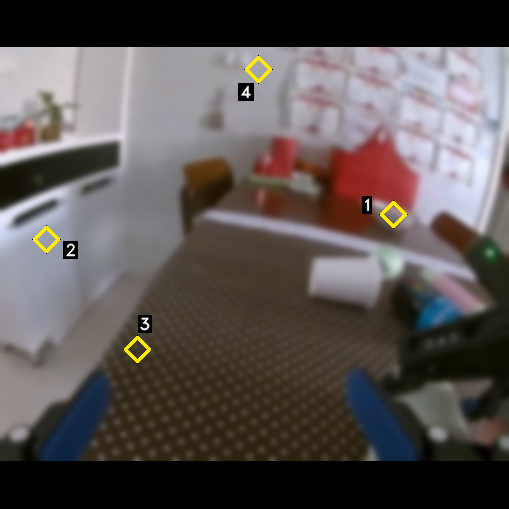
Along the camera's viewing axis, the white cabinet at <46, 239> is 93.3 centimeters out.
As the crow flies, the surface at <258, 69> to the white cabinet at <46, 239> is 124.1 centimeters.
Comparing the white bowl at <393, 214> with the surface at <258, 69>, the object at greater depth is the surface at <258, 69>.
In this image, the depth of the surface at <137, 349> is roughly 25.2 centimeters.
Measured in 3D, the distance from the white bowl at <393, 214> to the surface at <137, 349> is 86.2 centimeters.
